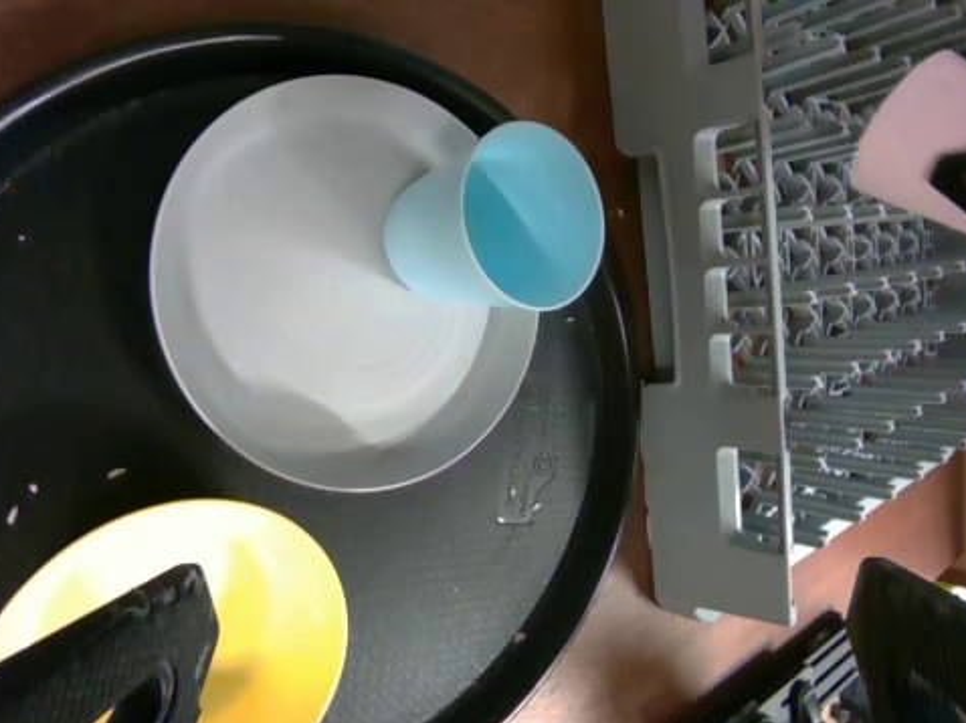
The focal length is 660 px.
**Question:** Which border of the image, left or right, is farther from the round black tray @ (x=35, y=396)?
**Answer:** right

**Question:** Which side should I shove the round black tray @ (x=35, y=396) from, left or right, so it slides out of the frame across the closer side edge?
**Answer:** right

